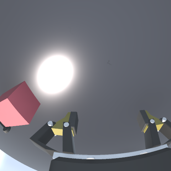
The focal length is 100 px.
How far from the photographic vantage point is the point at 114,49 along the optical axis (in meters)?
0.077

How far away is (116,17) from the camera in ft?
0.209

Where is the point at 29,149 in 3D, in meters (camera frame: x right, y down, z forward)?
(-0.165, 0.180, 0.219)

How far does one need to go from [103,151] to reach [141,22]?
21.7 centimetres

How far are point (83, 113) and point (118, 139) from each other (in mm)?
85

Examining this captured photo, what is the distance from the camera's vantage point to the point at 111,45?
0.076m

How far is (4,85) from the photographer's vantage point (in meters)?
0.107

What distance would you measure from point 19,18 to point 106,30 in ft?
0.269

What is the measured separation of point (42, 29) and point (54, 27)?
0.011 metres

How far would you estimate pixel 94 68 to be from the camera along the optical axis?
0.087 meters

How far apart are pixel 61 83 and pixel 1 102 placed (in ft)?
0.221

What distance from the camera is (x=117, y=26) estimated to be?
67mm

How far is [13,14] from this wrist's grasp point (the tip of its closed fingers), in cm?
13.9

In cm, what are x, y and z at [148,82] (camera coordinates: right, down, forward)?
(6.3, -0.3, 8.9)

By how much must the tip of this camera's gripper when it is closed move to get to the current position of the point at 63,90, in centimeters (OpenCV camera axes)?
(-4.5, -2.6, 0.6)

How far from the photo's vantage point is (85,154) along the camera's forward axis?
186 mm

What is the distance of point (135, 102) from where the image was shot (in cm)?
10.3

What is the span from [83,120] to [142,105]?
0.075m

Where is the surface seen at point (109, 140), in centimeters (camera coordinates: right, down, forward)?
(3.8, 9.1, 14.8)

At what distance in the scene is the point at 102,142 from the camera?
0.152 metres
